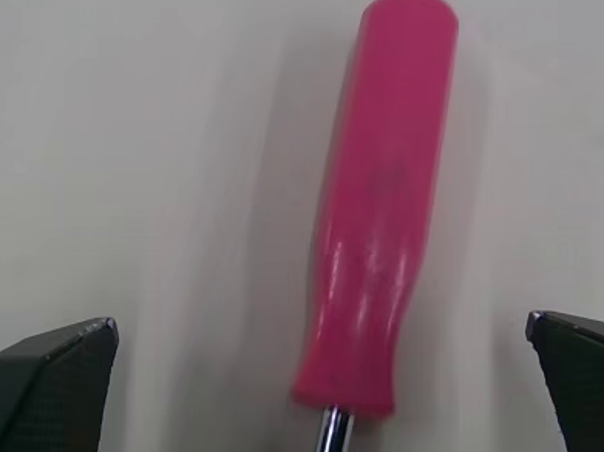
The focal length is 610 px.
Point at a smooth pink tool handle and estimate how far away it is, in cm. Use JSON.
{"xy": [373, 229], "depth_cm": 10.3}
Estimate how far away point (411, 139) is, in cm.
10.8
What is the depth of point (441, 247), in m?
0.118
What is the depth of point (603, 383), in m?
0.080
